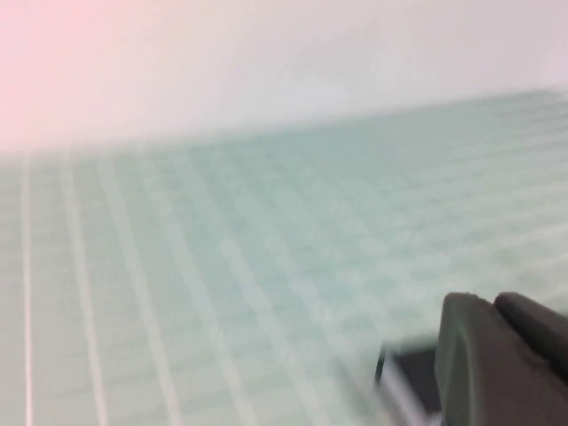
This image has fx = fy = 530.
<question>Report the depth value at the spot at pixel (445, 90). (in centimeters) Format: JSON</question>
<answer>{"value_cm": 83.0}</answer>
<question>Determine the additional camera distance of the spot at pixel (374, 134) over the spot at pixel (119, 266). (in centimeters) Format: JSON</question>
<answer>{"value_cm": 24.6}</answer>
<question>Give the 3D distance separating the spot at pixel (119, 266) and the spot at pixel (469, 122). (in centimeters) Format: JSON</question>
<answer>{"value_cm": 53.9}</answer>
